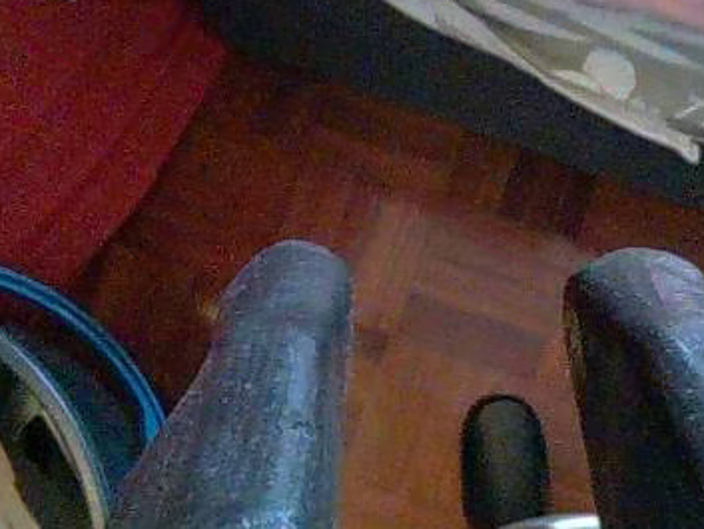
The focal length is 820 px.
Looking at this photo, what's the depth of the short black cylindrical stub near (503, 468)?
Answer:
~0.644 m
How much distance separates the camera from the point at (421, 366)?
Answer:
~0.698 m
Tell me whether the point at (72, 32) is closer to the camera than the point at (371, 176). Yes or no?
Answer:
yes
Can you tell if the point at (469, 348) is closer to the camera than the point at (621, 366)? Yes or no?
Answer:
no
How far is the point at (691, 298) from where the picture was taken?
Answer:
~0.081 m
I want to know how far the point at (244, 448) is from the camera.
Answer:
~0.062 m
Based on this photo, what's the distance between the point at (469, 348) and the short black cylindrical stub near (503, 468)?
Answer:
~0.107 m
